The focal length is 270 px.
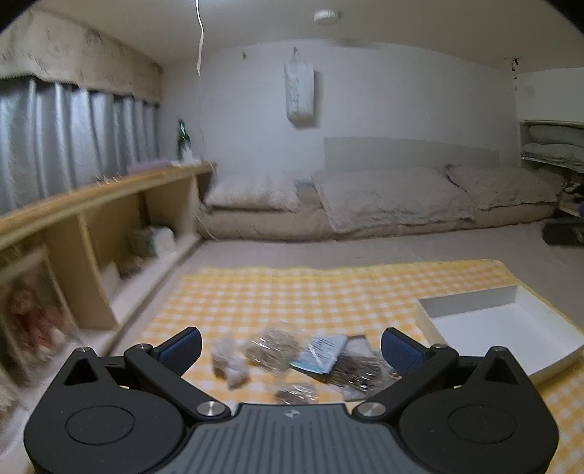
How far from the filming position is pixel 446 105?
1185 millimetres

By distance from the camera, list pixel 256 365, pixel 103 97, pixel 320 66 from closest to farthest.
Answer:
pixel 256 365 < pixel 103 97 < pixel 320 66

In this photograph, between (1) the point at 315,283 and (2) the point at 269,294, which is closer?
(2) the point at 269,294

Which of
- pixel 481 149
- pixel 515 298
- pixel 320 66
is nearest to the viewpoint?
pixel 515 298

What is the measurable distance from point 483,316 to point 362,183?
2.670ft

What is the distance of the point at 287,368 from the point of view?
428 millimetres

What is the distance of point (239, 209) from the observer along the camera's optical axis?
107.3cm

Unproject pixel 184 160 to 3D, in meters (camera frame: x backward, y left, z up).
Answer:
(-1.125, 0.498, 0.492)

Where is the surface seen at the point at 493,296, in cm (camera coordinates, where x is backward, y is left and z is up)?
(-51.6, -47.8, -7.2)

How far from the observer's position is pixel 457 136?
49.42 inches

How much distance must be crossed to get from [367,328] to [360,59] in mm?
1363

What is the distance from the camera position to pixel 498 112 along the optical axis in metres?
1.164

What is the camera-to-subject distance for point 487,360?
7.4 cm

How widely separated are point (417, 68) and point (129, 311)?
67.47 inches

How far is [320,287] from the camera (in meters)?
0.703

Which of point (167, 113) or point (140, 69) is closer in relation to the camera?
point (140, 69)

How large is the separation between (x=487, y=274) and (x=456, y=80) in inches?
50.03

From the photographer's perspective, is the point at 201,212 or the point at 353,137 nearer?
the point at 201,212

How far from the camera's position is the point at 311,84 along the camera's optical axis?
108.0cm

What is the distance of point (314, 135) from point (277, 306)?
1.014 metres

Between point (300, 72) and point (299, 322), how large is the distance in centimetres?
115.6

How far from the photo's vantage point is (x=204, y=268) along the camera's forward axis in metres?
0.803

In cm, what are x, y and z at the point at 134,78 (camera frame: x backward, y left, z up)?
(-86.2, 71.9, 86.2)
